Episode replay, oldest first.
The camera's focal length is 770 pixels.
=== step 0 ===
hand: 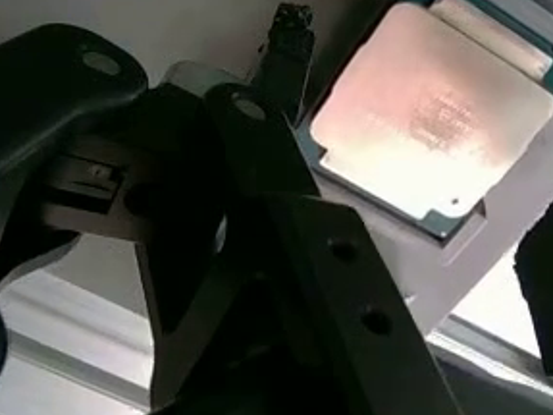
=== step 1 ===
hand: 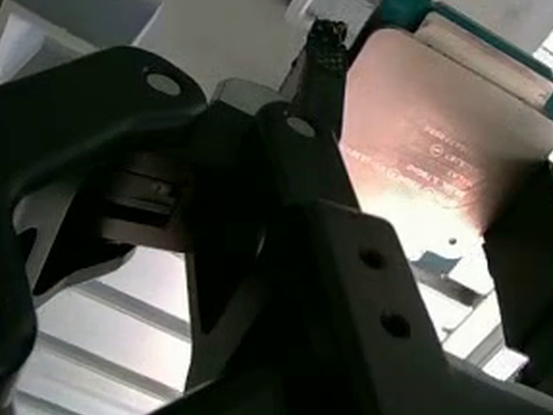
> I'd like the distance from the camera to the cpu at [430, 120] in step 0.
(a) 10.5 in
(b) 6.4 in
(b)
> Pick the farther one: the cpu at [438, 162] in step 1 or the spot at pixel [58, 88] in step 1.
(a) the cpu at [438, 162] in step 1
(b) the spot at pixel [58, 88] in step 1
(a)
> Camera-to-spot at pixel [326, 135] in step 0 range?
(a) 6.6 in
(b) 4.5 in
(a)
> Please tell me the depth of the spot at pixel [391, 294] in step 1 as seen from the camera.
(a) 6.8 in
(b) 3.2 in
(b)
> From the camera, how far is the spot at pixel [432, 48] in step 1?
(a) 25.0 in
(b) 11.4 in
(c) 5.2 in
(c)
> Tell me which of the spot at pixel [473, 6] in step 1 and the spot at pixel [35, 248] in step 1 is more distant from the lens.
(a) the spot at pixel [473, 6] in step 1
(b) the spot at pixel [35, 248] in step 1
(a)
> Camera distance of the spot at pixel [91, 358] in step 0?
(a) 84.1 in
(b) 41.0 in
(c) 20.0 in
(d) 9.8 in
(d)
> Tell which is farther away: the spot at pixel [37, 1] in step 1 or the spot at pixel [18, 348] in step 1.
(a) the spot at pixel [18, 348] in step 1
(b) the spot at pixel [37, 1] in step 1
(b)
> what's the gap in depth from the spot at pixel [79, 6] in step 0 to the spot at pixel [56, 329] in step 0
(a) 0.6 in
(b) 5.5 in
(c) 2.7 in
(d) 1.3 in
(c)
